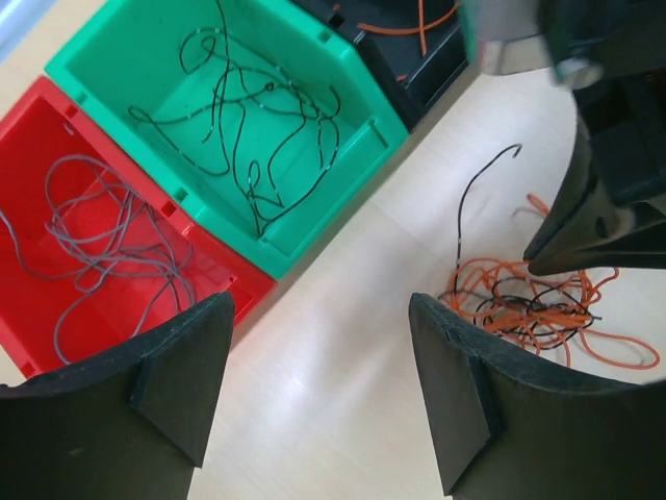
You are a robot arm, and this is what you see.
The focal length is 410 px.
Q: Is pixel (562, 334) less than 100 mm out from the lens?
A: nope
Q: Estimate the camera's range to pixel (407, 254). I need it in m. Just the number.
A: 0.265
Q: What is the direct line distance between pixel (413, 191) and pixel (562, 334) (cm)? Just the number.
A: 12.6
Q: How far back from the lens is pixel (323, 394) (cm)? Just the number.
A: 26.1
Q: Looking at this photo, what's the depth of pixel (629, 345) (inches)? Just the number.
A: 9.3
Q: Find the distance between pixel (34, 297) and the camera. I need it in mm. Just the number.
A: 243
